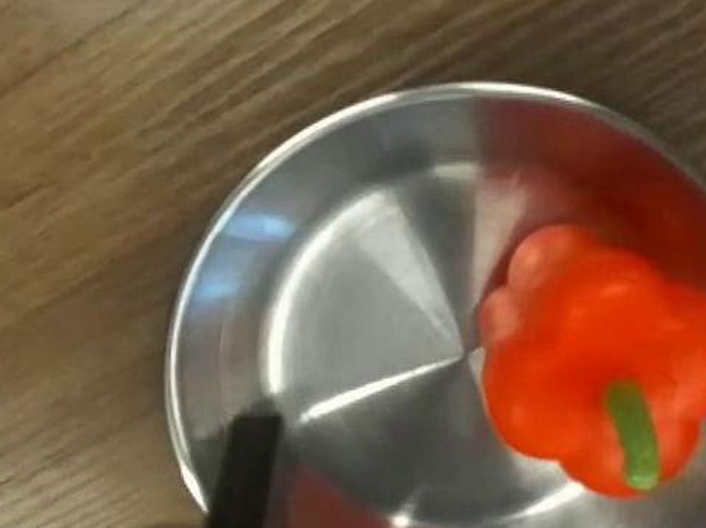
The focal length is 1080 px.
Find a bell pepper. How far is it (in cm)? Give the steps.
Position in the image: (603, 351)
Opposite edges: (557, 463), (663, 270)
Apparent span = sqrt((663 - 557)**2 + (463 - 270)**2) = 220 px
Actual span ~ 4.3 cm
Distance from the camera = focal length * actual span / apparent span = 1080 * 4.3 / 220 = 21.1 cm
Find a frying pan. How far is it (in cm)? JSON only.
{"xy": [366, 357], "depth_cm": 27.1}
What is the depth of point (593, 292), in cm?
21.1
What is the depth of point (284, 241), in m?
0.256
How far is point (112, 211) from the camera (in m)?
0.262
